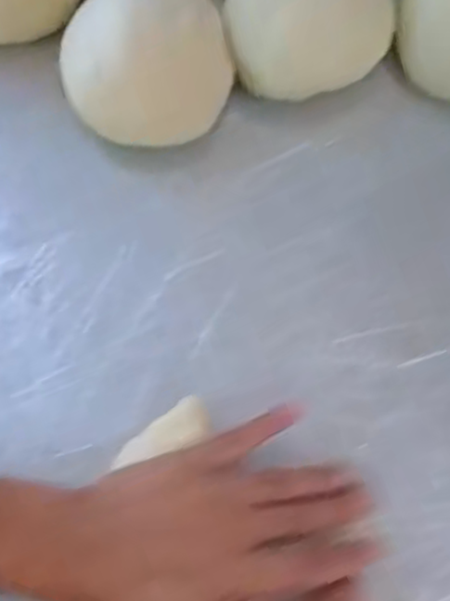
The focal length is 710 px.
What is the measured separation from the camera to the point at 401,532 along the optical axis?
0.36 m

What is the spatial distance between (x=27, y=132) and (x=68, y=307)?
0.11m

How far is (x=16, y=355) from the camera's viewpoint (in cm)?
39.7

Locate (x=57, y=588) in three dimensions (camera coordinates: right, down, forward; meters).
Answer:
(-0.074, 0.127, 0.298)

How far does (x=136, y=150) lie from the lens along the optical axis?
1.430 feet

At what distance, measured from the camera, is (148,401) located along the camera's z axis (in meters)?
0.39

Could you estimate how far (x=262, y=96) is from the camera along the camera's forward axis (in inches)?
17.40

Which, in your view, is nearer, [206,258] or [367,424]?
[367,424]

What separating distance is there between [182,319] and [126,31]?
154 millimetres

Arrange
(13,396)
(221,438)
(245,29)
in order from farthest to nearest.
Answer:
(245,29), (13,396), (221,438)

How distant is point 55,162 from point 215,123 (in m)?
0.10

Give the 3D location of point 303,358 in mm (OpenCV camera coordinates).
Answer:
(43, 32, 394)

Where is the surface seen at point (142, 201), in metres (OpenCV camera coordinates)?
(-0.049, -0.057, 0.430)

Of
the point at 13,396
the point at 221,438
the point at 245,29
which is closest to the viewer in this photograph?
the point at 221,438

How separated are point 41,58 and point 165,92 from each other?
3.72 inches

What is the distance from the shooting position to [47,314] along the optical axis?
1.331ft

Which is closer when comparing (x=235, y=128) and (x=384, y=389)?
(x=384, y=389)

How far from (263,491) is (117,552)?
0.08 m

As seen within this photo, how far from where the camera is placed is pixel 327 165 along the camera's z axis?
1.435ft

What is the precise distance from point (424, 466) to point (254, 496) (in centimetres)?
10.0

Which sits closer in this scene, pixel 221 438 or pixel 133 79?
pixel 221 438

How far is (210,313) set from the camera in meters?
0.41

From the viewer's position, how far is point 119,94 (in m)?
0.42
